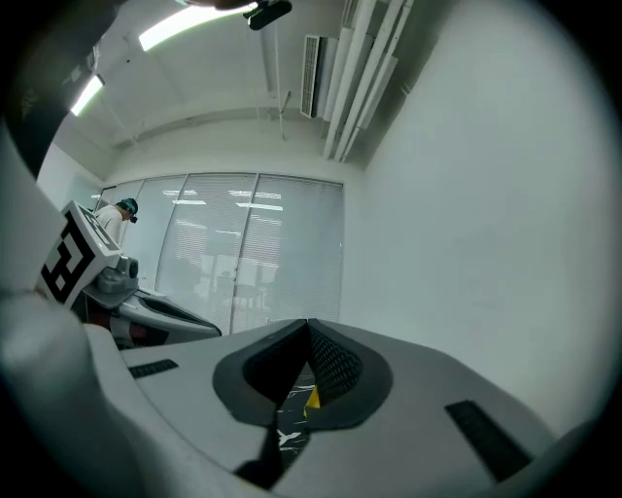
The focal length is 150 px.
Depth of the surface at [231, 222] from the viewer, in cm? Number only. 153.3
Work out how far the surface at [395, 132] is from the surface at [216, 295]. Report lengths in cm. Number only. 244.3
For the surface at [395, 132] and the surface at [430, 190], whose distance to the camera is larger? surface at [395, 132]
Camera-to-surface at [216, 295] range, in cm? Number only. 134.9
